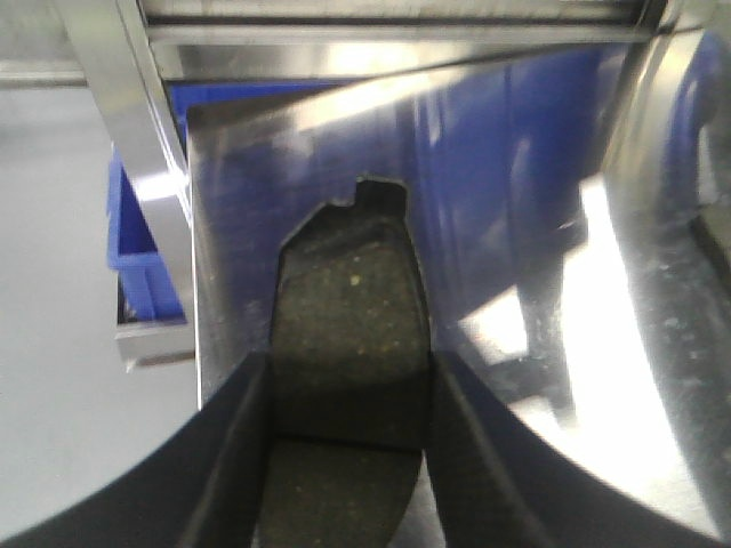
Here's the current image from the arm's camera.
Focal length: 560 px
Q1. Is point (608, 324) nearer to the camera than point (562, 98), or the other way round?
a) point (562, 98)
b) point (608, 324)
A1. b) point (608, 324)

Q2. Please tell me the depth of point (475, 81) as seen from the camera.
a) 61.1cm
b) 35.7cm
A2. a) 61.1cm

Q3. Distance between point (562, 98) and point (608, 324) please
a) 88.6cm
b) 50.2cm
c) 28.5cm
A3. c) 28.5cm

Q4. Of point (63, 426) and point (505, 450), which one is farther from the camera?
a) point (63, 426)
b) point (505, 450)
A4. a) point (63, 426)

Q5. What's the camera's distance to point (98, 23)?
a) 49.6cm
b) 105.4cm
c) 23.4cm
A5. a) 49.6cm

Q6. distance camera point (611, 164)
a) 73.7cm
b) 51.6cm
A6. b) 51.6cm

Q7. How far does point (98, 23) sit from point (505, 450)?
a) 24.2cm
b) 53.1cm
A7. b) 53.1cm

